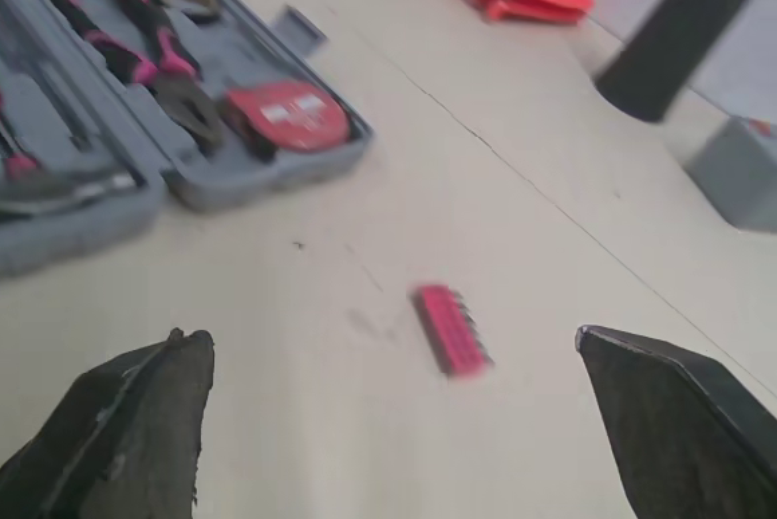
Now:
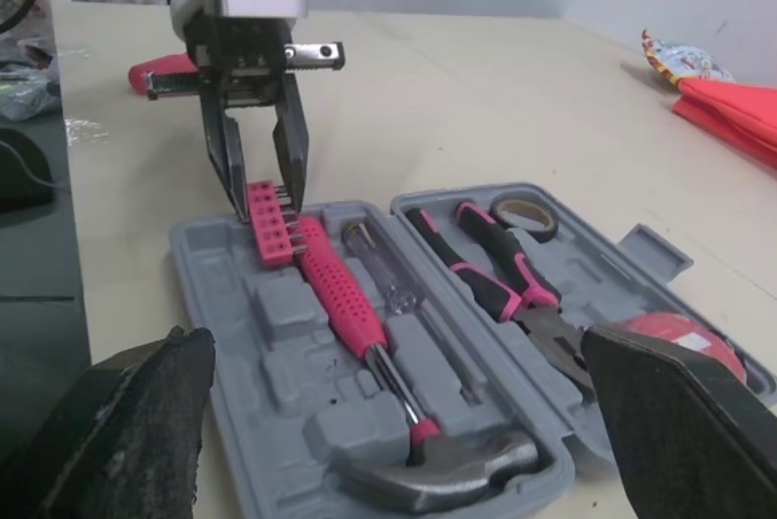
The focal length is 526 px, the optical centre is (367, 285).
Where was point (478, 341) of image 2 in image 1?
[96, 96]
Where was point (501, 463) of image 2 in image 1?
[92, 187]
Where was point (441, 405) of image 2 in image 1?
[43, 147]
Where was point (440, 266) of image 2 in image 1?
[71, 34]
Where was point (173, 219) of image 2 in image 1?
out of view
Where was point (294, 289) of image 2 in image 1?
out of view
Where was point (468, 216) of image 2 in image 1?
out of view
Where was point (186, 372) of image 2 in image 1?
on the gripper
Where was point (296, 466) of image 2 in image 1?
out of view
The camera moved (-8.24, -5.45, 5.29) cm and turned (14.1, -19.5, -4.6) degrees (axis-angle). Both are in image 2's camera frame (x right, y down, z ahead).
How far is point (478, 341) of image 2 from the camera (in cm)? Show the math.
In image 1: (96, 96)
Lens distortion: small
With the camera's turn undone = (96, 96) rotated by (-14.1, 19.5, 4.6) degrees = (313, 234)
Disparity in x = 313 - 478 = -165 px
Pixels from centre = 313 - 367 = -54 px
Depth = (focal length * move right - pixels from centre * move ahead) / disparity = (526 * (-8.24) - (-54) * 5.29) / (-165) = (-4334.24 - (-285.66)) / (-165) = -4048.58 / (-165) = 24.5 cm
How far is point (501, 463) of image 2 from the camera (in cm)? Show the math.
In image 1: (92, 187)
Lens distortion: small
With the camera's turn undone = (92, 187) rotated by (-14.1, 19.5, 4.6) degrees = (298, 310)
Disparity in x = 298 - 501 = -203 px
Pixels from centre = 298 - 367 = -69 px
Depth = (focal length * move right - pixels from centre * move ahead) / disparity = (526 * (-8.24) - (-69) * 5.29) / (-203) = (-4334.24 - (-365.01)) / (-203) = -3969.23 / (-203) = 19.6 cm
